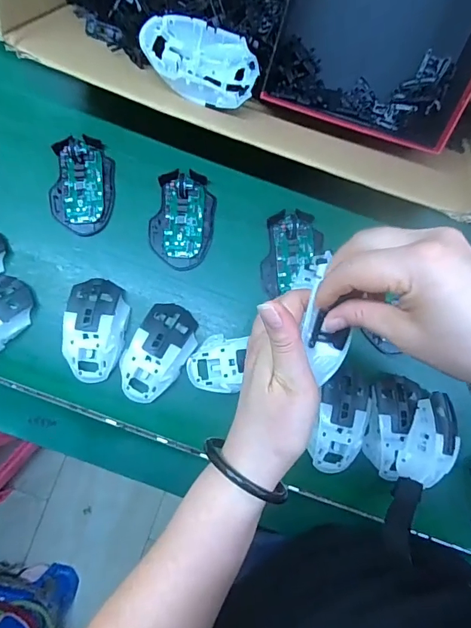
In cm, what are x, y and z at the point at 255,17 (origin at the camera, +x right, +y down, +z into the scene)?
(2.1, -31.1, 44.9)

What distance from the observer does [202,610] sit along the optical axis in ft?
0.85

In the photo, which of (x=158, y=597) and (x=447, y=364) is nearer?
(x=447, y=364)

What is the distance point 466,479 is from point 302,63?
0.50 metres

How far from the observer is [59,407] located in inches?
19.46

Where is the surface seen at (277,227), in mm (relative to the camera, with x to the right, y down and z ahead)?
(51, -104, 516)

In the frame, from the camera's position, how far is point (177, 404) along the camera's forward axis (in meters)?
0.49

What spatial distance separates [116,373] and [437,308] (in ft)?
1.22

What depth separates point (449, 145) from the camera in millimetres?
493

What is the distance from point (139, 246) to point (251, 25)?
0.27 meters

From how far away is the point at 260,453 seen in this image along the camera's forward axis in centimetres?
25.3

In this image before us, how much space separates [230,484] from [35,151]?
0.46m

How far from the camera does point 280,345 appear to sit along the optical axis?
0.25 metres

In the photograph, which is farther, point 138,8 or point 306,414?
point 138,8

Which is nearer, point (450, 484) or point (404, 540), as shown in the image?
point (404, 540)

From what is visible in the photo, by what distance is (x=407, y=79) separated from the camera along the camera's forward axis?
460 mm

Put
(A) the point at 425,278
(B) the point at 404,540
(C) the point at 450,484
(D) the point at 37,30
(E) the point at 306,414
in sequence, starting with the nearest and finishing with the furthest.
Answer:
1. (A) the point at 425,278
2. (E) the point at 306,414
3. (B) the point at 404,540
4. (D) the point at 37,30
5. (C) the point at 450,484

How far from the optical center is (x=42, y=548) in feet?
3.97

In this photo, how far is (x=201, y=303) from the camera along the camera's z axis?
510 mm

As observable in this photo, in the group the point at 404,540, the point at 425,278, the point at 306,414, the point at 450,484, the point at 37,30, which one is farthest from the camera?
the point at 450,484

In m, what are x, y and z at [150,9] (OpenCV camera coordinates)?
(-0.090, -0.321, 0.451)

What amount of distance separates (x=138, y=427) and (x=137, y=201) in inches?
10.57

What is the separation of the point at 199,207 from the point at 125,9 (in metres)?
0.22
